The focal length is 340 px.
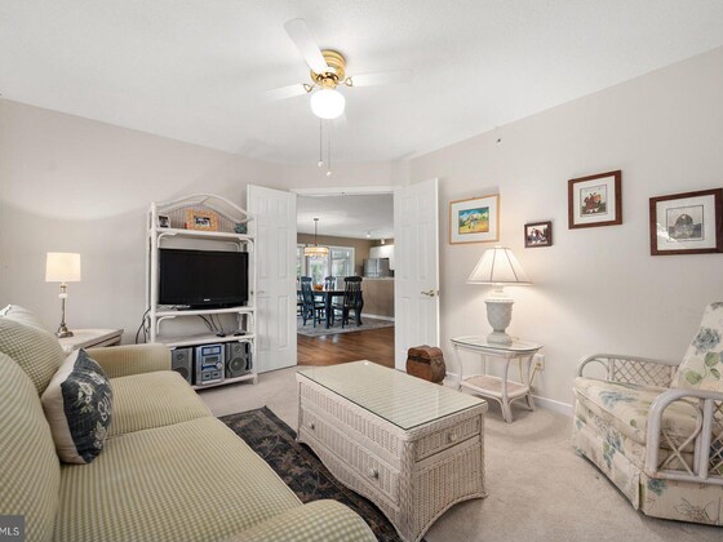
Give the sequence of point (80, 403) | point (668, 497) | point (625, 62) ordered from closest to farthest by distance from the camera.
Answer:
point (80, 403)
point (668, 497)
point (625, 62)

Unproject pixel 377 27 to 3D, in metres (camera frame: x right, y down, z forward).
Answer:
(0.08, -1.36, 1.91)

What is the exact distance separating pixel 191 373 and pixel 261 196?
1.94 m

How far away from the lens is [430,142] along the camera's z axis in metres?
3.59

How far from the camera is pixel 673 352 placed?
2.29 metres

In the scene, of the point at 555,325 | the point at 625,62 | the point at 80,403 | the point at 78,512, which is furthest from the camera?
the point at 555,325

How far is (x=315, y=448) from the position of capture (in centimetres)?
196

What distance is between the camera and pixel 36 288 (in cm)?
266

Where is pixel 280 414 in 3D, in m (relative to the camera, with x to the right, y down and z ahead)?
(-0.63, 1.11, 2.61)

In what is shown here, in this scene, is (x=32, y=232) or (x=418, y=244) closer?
(x=32, y=232)

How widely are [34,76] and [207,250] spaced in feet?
5.69

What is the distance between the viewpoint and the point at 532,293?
2986 mm

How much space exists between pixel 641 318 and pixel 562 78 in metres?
1.75

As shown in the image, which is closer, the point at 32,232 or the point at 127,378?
the point at 127,378

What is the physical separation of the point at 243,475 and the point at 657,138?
310cm

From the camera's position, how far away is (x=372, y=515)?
5.07ft

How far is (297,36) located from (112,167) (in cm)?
237

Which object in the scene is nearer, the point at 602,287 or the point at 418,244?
the point at 602,287

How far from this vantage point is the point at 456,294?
354 centimetres

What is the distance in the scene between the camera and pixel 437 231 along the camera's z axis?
3555mm

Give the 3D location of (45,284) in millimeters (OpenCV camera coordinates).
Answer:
(-2587, 111, 2695)

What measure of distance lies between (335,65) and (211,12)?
726mm

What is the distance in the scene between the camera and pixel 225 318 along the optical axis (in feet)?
12.0
